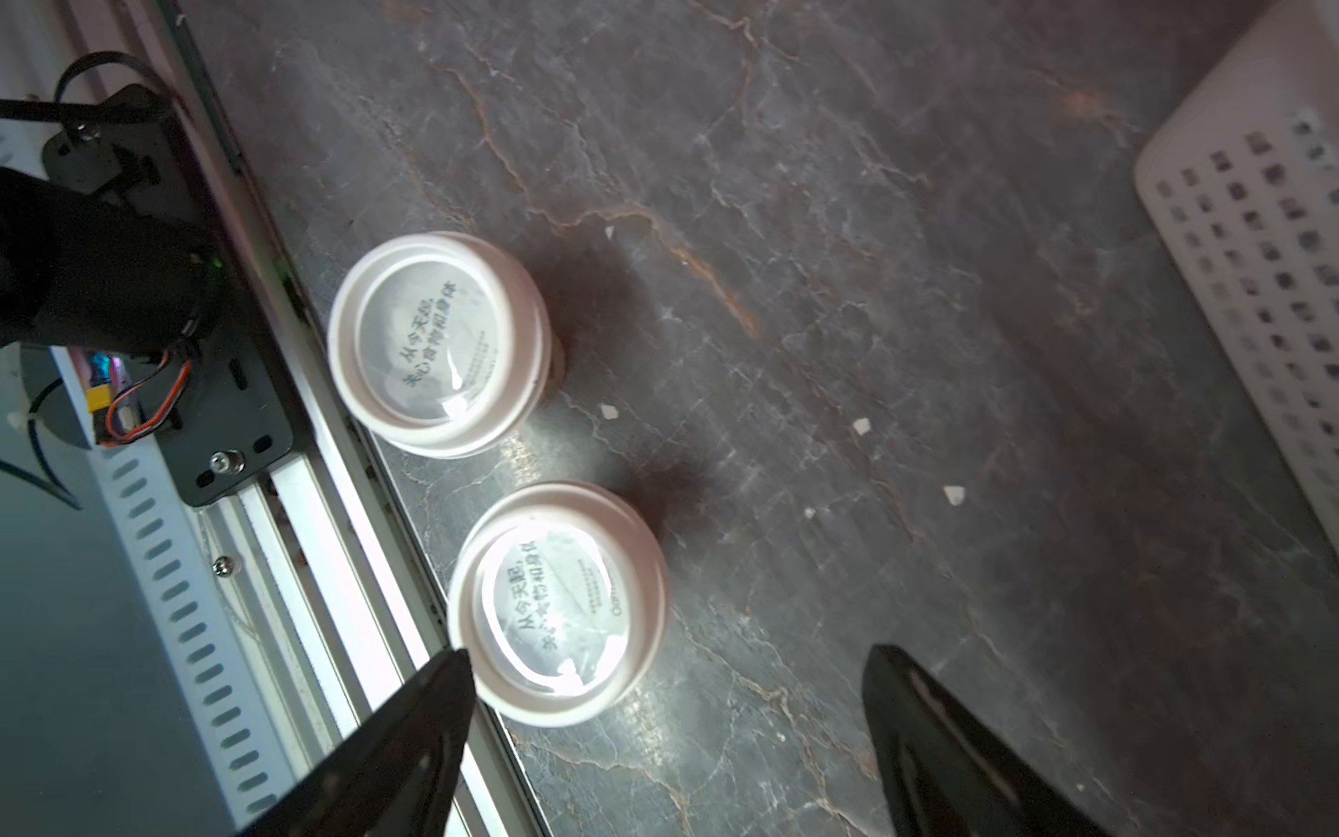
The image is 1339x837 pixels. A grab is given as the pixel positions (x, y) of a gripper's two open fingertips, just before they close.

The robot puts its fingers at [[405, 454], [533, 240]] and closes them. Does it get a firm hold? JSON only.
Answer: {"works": true}

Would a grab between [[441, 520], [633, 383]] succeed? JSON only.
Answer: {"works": false, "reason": "slips"}

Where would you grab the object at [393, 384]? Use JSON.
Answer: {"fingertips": [[446, 478], [506, 229]]}

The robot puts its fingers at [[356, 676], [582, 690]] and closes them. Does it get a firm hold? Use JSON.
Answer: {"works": false, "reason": "finger_hits_object"}

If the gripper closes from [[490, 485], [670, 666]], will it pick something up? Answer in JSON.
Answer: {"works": true}

